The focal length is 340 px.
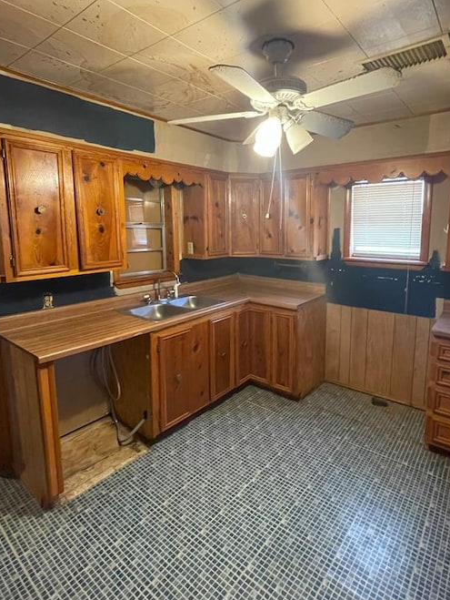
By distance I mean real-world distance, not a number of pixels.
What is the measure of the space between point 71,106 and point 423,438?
3596 millimetres

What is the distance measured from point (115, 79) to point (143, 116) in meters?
0.69

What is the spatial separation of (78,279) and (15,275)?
1.91 feet

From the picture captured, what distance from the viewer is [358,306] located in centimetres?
326

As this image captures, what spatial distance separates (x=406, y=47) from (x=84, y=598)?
3059mm

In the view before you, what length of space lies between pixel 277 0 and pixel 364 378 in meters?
3.10

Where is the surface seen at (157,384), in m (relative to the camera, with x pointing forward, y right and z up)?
(2.61, -0.49, -0.61)

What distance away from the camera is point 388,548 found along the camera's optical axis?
1.84 metres

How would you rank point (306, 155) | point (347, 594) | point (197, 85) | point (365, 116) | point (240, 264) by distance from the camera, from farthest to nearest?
1. point (240, 264)
2. point (306, 155)
3. point (365, 116)
4. point (197, 85)
5. point (347, 594)

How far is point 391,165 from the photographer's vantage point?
274 centimetres

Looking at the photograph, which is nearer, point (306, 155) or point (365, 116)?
point (365, 116)

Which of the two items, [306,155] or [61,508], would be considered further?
[306,155]

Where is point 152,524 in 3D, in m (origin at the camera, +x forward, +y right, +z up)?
(2.04, -0.40, -1.24)

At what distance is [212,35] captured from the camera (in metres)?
1.53

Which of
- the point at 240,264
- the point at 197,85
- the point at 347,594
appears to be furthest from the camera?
the point at 240,264

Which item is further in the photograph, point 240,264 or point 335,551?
point 240,264

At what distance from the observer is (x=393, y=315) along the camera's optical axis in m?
3.07

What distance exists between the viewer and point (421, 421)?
2890 millimetres

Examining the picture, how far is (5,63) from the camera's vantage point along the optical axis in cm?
188

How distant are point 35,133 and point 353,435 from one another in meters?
3.15

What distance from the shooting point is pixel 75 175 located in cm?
226

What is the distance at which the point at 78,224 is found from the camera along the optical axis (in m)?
2.31

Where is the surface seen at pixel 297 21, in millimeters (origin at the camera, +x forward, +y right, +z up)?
(1395, 329, 1257)
